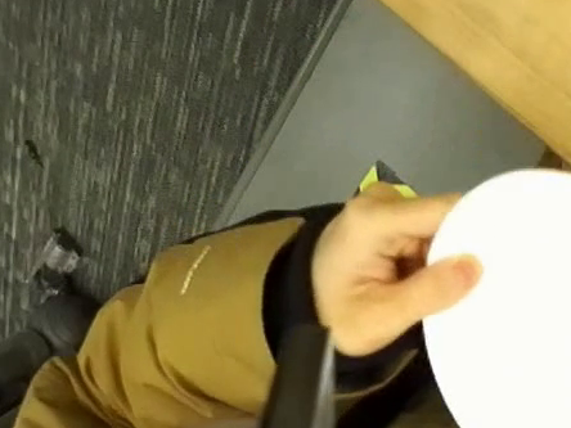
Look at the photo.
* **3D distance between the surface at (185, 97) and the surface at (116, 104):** 0.25 m.
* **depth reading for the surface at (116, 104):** 2.45 m.
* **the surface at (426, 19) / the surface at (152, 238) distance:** 2.05 m.
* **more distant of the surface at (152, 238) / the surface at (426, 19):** The surface at (152, 238).
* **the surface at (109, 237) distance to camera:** 2.71 m.
